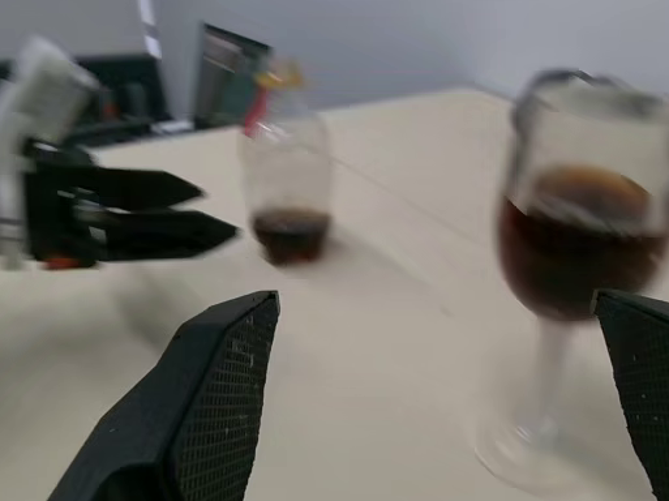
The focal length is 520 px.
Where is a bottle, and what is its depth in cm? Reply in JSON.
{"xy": [284, 144], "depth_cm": 35.9}
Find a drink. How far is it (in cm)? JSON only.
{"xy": [580, 239], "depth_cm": 17.5}
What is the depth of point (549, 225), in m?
0.179
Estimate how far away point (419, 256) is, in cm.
43.2
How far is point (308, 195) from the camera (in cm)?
38.1
